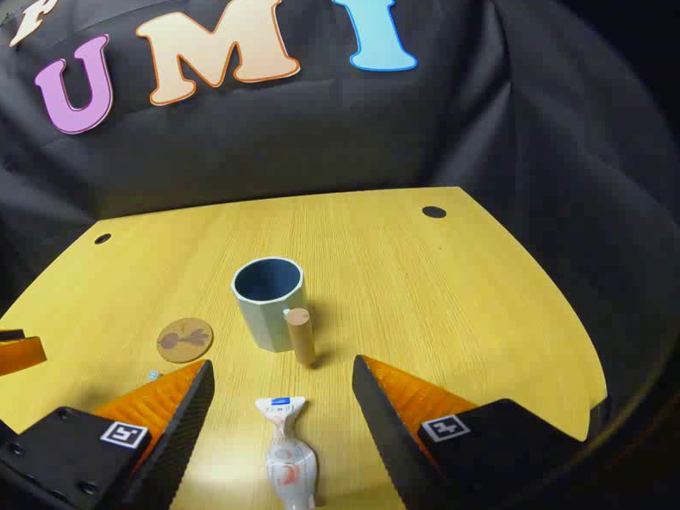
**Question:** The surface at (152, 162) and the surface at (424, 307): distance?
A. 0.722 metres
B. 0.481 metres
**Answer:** A. 0.722 metres

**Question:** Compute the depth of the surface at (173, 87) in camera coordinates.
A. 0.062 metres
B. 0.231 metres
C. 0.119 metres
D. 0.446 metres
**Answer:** D. 0.446 metres

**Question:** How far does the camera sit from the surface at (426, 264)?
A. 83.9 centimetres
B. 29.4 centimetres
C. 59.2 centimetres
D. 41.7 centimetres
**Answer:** D. 41.7 centimetres

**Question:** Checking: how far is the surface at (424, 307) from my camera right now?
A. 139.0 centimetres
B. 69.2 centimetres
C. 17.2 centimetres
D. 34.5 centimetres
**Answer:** D. 34.5 centimetres

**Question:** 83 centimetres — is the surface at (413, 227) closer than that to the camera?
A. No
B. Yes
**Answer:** B. Yes

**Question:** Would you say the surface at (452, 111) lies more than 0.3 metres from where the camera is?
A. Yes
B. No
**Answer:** A. Yes

